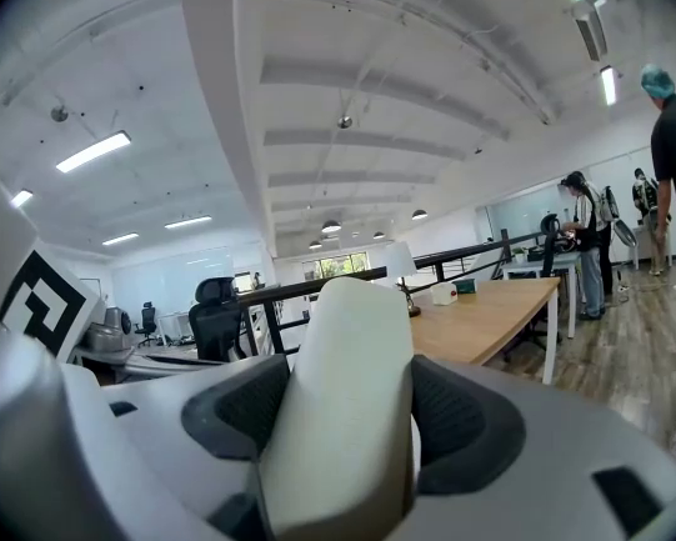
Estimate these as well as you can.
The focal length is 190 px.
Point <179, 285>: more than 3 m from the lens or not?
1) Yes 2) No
1
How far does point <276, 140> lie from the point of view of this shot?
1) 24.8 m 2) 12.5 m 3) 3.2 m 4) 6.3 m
3
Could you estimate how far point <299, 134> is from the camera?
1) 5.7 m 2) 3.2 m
2
